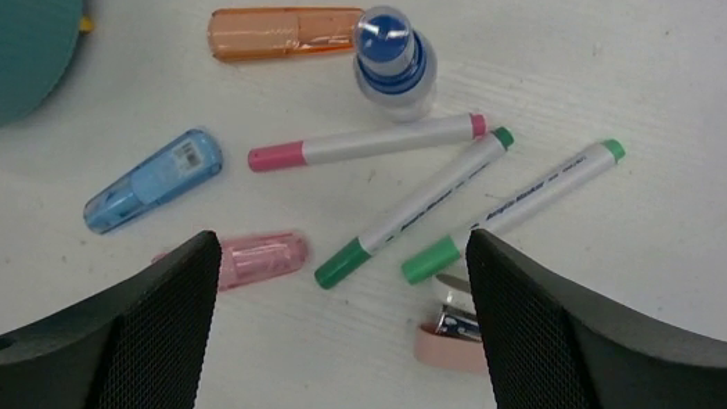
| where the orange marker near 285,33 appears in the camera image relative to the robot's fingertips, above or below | above |
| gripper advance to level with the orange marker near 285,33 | 146 millimetres |
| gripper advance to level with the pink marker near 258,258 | 62 millimetres |
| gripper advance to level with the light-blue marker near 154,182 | 95 millimetres |
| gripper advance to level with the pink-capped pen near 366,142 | 106 millimetres |
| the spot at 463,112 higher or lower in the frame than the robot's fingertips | higher |
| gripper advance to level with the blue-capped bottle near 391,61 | 45 millimetres |
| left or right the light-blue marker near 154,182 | left |
